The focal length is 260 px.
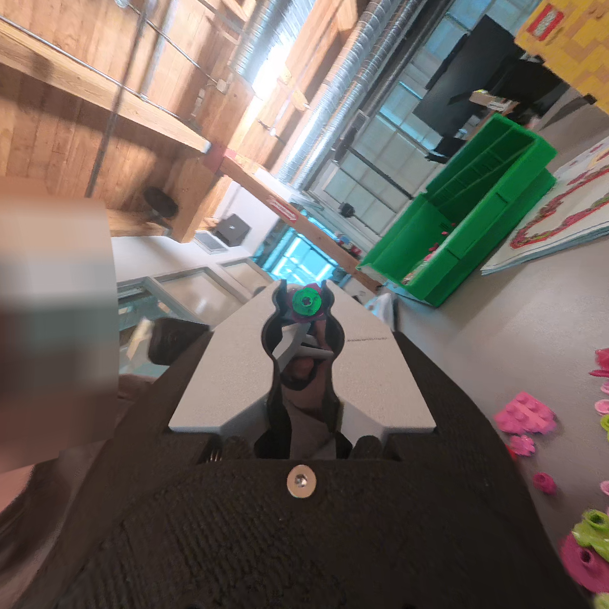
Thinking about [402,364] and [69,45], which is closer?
[402,364]

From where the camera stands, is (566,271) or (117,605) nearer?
(117,605)

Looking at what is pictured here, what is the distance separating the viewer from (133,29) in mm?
2050

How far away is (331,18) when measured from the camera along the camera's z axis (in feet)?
10.934

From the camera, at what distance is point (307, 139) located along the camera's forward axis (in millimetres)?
4418

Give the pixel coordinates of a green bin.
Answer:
(461, 214)

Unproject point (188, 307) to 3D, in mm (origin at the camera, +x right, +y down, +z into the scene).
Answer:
(-1288, 33, 2831)

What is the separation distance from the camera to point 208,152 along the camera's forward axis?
3.078m

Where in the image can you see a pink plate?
[524,416]

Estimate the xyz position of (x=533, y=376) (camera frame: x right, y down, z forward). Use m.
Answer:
(0.131, 0.041, 0.147)

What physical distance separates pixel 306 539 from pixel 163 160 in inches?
152.45

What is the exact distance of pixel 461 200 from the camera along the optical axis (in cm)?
45.3

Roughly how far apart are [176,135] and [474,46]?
17.799ft

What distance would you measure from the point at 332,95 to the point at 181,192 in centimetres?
289.6

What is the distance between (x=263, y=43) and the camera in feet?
7.028

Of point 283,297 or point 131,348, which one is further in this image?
point 131,348

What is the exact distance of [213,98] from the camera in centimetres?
290.2

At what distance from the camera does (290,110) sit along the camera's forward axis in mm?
4455

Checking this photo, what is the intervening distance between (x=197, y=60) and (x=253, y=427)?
3.754 m
